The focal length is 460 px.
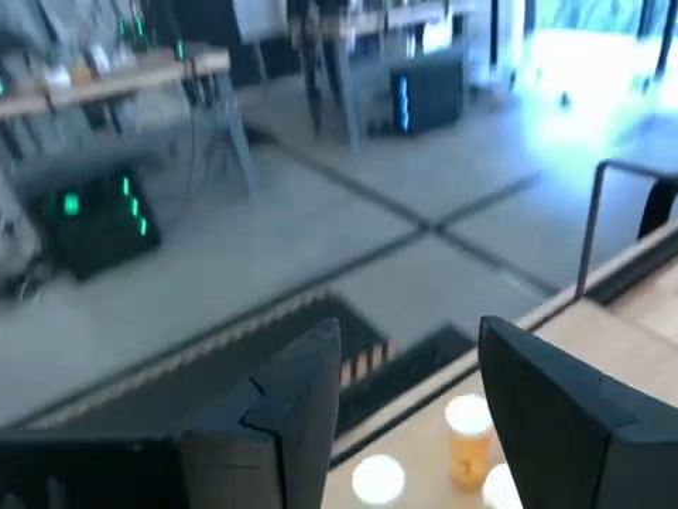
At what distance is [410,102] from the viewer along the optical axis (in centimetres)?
315.9

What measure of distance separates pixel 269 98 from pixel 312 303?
3070mm

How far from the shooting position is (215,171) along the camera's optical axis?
3311mm

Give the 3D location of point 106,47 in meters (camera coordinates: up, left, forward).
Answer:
(1.169, 1.308, 2.657)

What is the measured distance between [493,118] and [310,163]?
56.69 inches

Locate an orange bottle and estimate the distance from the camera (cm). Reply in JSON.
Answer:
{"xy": [466, 439], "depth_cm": 26.3}

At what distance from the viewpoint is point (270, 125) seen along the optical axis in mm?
4044

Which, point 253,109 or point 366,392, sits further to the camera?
point 253,109

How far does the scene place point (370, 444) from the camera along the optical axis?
31.8cm

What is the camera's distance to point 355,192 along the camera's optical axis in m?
2.716

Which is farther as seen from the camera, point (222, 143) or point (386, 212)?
point (222, 143)

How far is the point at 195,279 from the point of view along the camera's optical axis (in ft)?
7.194

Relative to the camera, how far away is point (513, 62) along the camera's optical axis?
3.913 metres

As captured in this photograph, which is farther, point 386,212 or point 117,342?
point 386,212

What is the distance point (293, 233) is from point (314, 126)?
1.741 metres

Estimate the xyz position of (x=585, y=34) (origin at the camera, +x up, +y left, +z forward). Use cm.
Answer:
(195.7, -219.7, 393.4)

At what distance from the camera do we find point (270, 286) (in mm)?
2053

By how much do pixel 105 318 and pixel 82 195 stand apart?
0.619 metres
